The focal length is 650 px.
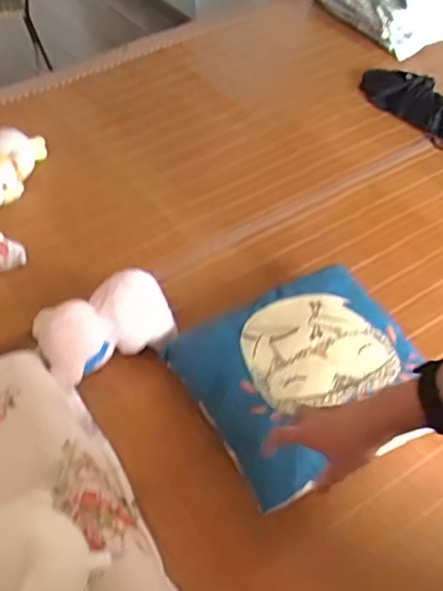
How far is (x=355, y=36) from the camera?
5.671 ft

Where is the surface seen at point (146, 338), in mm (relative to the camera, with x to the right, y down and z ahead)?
(-128, 72, 1096)

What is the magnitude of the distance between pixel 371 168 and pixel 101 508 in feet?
3.051

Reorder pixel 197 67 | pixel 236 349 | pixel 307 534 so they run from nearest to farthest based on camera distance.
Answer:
1. pixel 307 534
2. pixel 236 349
3. pixel 197 67

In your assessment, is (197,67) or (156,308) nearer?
(156,308)

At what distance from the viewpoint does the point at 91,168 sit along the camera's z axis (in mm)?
1473

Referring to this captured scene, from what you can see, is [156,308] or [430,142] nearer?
[156,308]

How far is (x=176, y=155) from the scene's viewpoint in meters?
1.509

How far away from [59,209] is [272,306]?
0.571m

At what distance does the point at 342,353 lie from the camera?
96.8 cm

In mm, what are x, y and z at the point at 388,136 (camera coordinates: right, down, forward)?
(376, -360, 1475)

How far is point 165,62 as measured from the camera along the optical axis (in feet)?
5.648

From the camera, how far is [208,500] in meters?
0.905

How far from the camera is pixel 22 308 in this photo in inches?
49.36

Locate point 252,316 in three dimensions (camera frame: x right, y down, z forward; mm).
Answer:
(49, 32, 1044)

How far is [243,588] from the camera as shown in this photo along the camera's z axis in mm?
848

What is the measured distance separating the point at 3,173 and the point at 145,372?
60.4 centimetres

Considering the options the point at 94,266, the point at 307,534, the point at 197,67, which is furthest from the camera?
the point at 197,67

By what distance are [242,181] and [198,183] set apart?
0.096 m

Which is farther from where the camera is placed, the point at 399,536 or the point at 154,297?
the point at 154,297

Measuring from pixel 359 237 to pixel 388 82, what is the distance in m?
0.479

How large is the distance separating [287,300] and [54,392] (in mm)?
402

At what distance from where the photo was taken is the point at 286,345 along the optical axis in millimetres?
984
